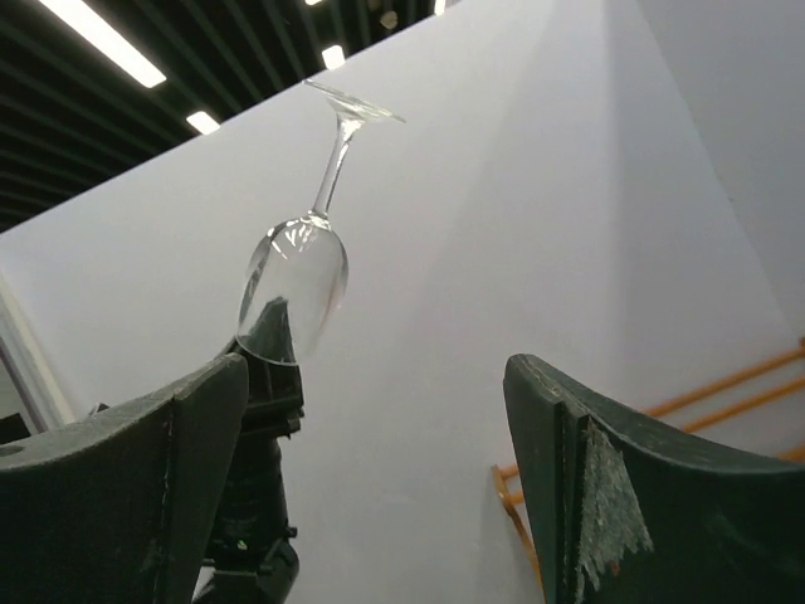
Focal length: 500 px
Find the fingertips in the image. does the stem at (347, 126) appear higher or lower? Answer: higher
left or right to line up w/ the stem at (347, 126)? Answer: left
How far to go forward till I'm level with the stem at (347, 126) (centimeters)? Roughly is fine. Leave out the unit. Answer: 22
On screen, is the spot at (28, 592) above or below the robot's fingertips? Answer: below
